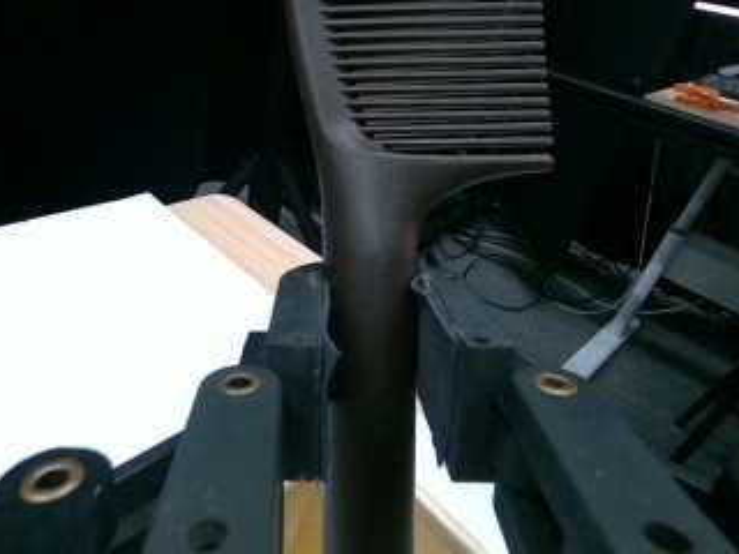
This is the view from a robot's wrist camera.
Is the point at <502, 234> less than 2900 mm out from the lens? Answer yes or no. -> yes
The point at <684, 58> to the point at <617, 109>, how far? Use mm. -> Approximately 763 mm.
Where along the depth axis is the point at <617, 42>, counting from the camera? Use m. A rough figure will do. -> Close to 1.25 m.
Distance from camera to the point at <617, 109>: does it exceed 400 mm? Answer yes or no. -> yes
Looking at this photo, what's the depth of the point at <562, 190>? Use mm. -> About 1492 mm from the camera.
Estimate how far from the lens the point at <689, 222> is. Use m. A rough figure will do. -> I'd say 1.33 m.
